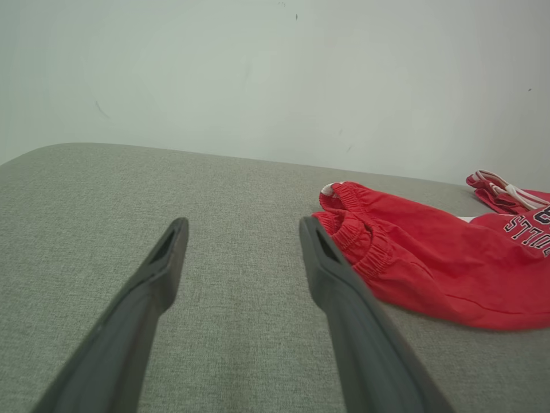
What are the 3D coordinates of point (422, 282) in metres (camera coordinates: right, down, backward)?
(0.110, 0.057, -0.223)

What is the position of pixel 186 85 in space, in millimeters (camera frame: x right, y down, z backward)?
(-177, -243, -535)

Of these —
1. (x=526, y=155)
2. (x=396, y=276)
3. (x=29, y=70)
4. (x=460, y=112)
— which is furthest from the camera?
(x=526, y=155)

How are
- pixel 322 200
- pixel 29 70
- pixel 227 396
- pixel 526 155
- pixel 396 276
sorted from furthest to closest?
pixel 526 155 > pixel 29 70 > pixel 322 200 > pixel 396 276 > pixel 227 396

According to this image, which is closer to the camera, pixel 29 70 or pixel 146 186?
pixel 146 186

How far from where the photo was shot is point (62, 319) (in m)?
0.168

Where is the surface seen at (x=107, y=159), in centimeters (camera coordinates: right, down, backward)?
(-23.5, -6.6, -36.3)

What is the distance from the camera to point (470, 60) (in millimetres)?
590

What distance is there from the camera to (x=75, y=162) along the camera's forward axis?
0.346m

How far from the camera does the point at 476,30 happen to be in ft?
1.852

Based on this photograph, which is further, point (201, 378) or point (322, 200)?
point (322, 200)

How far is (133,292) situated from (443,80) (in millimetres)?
714

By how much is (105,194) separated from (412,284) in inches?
11.94

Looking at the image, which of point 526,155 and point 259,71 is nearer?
point 259,71

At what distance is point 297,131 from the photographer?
2.008 ft

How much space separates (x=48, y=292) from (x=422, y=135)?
71.8 cm

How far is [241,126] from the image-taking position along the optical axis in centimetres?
58.9

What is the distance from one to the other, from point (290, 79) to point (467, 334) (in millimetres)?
496

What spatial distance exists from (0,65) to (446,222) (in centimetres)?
78.6

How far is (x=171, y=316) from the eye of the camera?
0.614ft

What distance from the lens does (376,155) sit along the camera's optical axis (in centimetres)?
66.6

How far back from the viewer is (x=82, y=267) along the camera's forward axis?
20.2cm

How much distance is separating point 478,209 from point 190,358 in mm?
445
